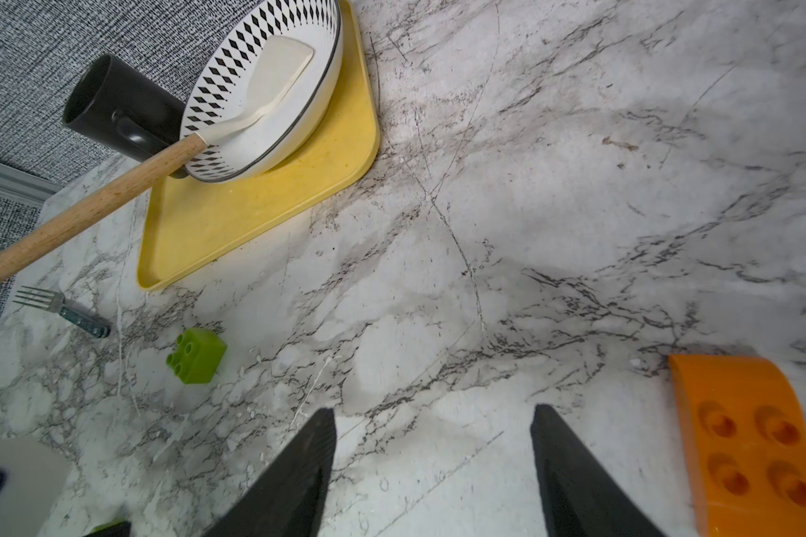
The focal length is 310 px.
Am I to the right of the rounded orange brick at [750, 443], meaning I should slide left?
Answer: No
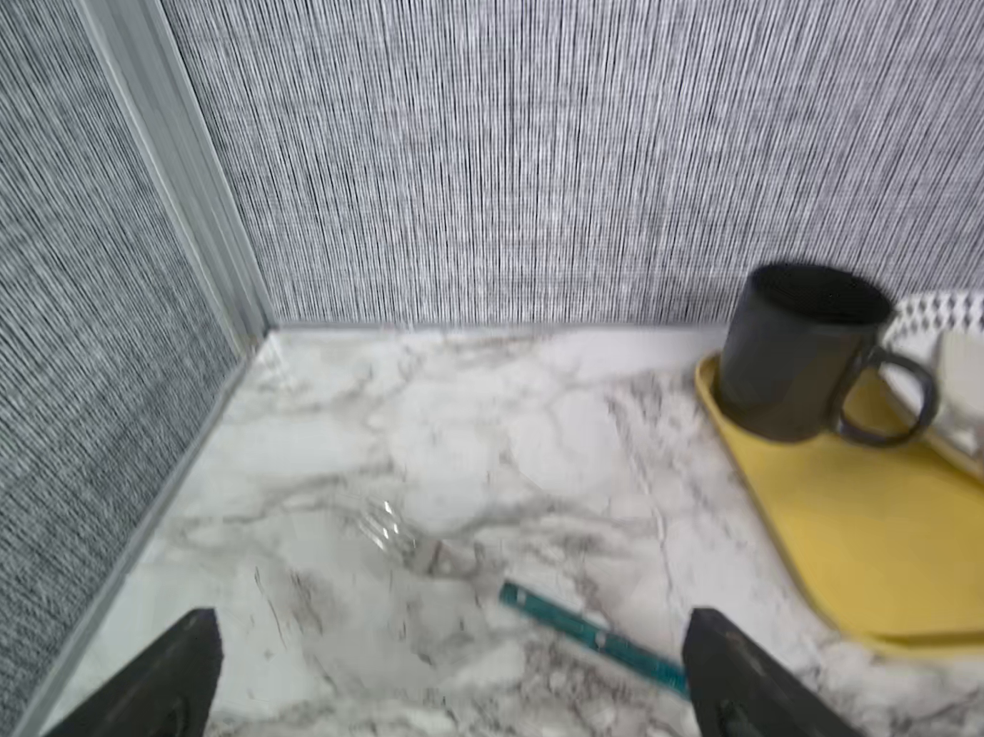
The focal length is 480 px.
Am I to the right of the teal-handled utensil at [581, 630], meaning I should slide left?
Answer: No
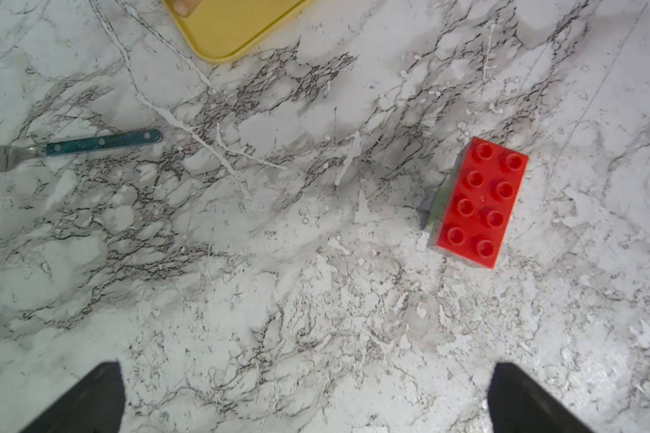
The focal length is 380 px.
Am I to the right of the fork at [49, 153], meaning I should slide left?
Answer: Yes
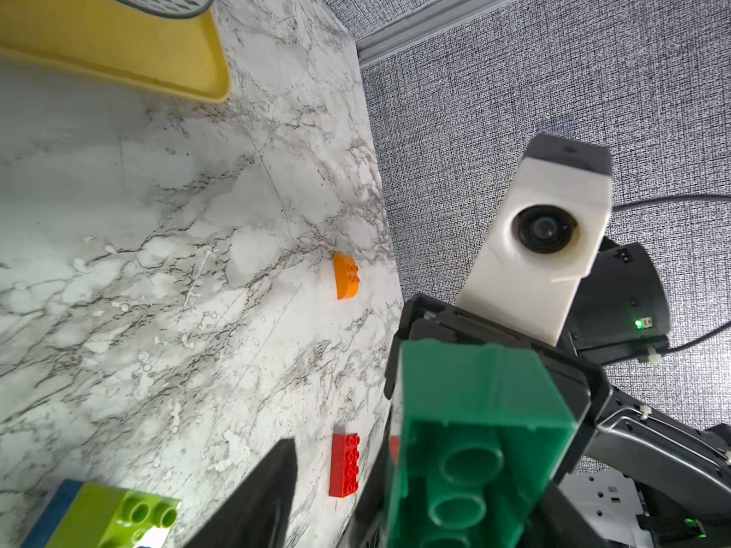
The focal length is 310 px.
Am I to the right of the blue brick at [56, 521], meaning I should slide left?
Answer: Yes
